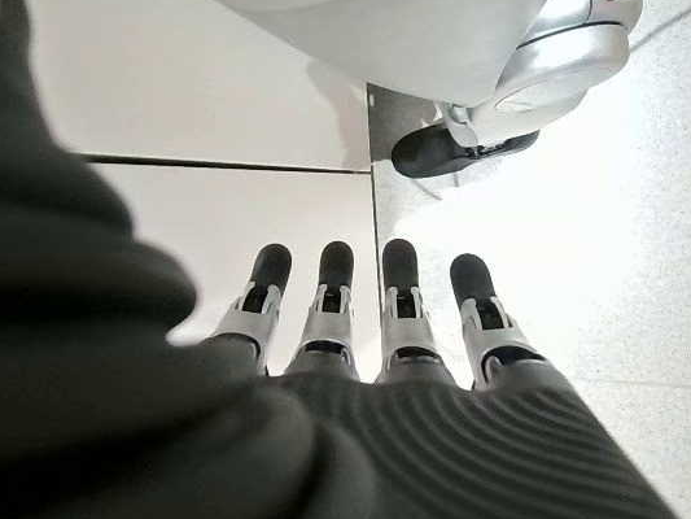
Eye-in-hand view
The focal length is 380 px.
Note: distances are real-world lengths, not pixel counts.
Q1. Tell me the distance between the point at (562,305) and the point at (574,360).
A1. 8.0 cm.

Q2. At what distance from the camera does the point at (641,181) appear?
A2. 48.6 cm.

Q3. Camera-to-point at (521,205) range?
A3. 53.5 cm.

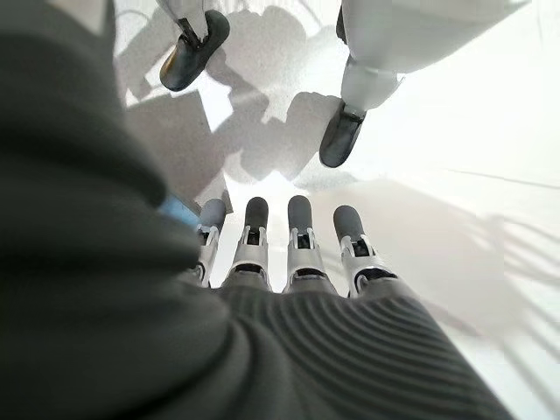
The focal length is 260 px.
Q4. Tell me the distance between the point at (281,64) and the point at (280,76).
A4. 2.4 cm.

Q5. At what distance from the camera does the point at (538,95) appear?
A5. 50.7 cm.

Q6. Camera-to-point at (369,153) range?
A6. 58.3 cm.

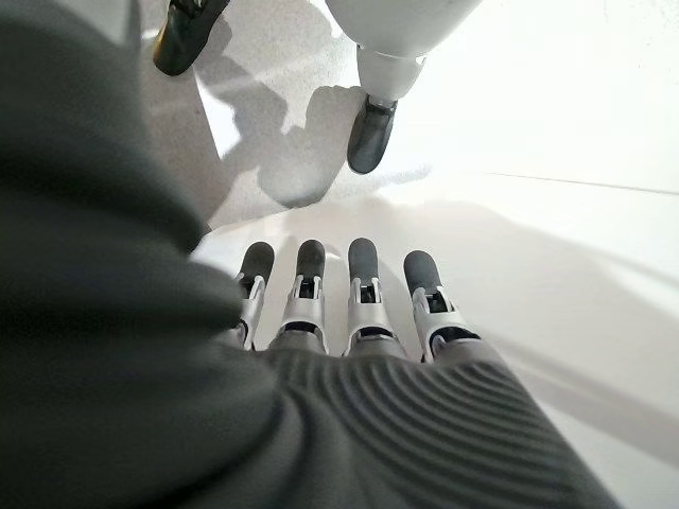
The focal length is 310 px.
Q7. Tell me the distance between the point at (323,77) and the point at (202,32).
A7. 20.8 cm.

Q8. At what distance from the camera does the point at (247,69) appear?
A8. 55.0 cm.

Q9. Camera-to-point at (202,32) range?
A9. 51.8 cm.

